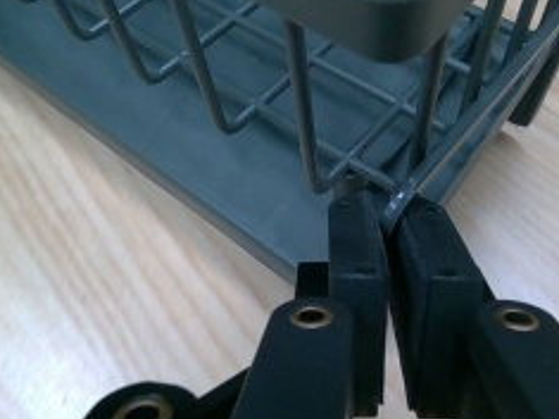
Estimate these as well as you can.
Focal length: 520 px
**Compared with the surface at 269,255, is the surface at 134,403 farther from the camera?**
no

**camera to the surface at 141,374 distance pls
Give it in m.**
0.151 m

**distance camera the surface at 48,41
Give it in m.**
0.195 m

**Work out whether the surface at 362,232 or the surface at 146,324 is the more distant one.**
the surface at 146,324

